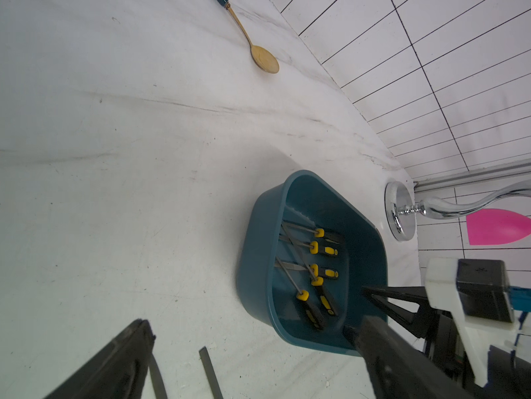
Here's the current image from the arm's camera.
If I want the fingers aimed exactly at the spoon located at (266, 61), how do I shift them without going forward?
The planar move that aligns the end effector with the spoon located at (266, 61) is 2.6 centimeters right and 11.0 centimeters up.
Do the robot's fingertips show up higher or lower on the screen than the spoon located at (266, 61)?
The robot's fingertips are lower in the image.
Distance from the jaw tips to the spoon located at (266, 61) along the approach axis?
Counting only the direction the gripper points, the spoon located at (266, 61) is ahead of the jaw tips by 31.7 centimeters.
